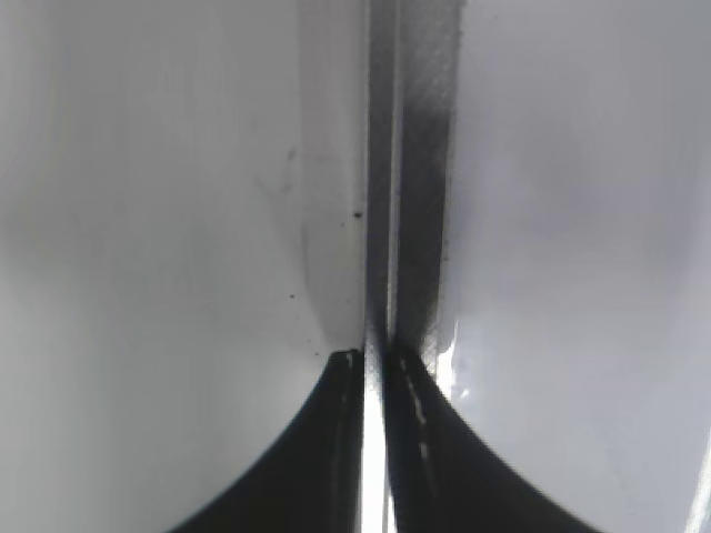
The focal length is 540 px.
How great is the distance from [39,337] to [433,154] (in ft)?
0.32

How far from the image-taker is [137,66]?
0.337 ft

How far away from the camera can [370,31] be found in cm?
10.2

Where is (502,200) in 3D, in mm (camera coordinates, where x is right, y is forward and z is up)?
(30, 112, 10)

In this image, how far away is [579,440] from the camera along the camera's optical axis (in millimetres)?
129

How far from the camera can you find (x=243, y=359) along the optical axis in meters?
0.13

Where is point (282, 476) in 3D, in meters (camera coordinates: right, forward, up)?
(-0.010, 0.074, -0.031)

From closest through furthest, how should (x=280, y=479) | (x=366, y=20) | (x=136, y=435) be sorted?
(x=280, y=479)
(x=366, y=20)
(x=136, y=435)

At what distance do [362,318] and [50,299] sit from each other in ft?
0.23

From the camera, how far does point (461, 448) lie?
0.266ft

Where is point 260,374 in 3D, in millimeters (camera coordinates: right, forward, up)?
(-22, 127, -29)

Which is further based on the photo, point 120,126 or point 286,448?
point 120,126

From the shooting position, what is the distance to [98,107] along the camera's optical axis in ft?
0.35

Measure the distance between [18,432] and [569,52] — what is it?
0.15m

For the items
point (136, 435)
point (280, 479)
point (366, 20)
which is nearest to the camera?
point (280, 479)

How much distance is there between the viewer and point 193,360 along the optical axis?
0.13m

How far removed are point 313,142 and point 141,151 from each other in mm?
35

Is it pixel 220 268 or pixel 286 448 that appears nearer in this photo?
pixel 286 448

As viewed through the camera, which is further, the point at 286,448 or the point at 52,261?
the point at 52,261

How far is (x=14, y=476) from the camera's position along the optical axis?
0.443 feet

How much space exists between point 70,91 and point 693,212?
0.12 meters

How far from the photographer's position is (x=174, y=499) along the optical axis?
0.14 m

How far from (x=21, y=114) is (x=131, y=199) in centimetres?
2.5
